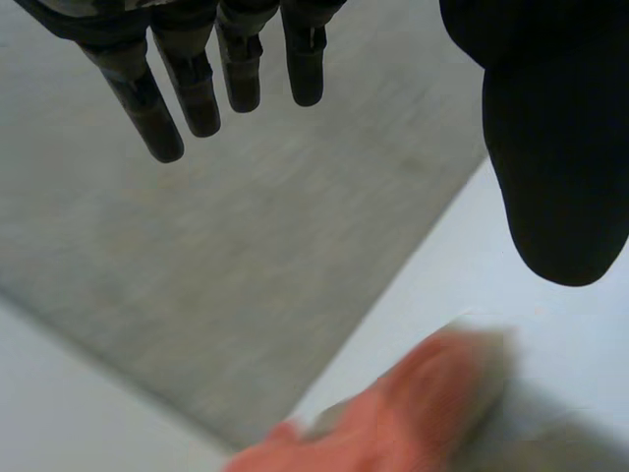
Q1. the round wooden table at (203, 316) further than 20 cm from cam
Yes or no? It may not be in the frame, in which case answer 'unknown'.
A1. unknown

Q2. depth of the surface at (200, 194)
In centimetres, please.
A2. 64.3 cm

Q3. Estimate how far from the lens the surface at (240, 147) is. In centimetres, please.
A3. 64.8 cm

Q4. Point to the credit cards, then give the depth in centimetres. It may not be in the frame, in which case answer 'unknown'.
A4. unknown

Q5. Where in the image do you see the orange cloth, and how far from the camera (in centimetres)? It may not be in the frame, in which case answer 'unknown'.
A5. (394, 414), 25.5 cm

